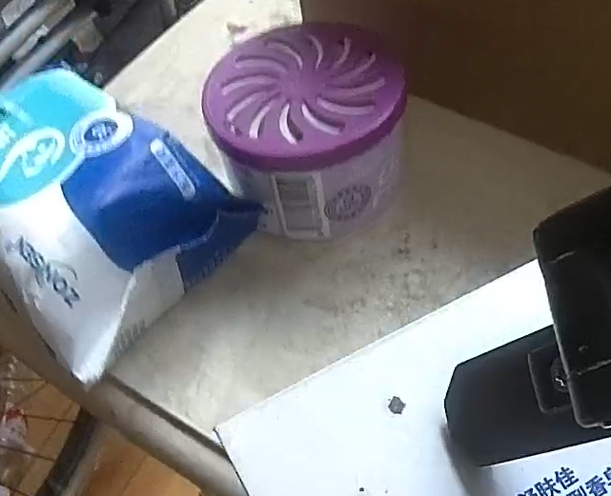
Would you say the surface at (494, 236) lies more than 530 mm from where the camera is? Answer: No.
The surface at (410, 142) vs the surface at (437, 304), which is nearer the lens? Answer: The surface at (437, 304).
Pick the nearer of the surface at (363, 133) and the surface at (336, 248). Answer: The surface at (363, 133).
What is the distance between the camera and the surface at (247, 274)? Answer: 244 mm.
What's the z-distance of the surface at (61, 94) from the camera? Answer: 228 mm.
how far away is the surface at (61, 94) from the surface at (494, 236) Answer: 157 mm.
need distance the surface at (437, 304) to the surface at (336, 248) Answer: 41 mm.
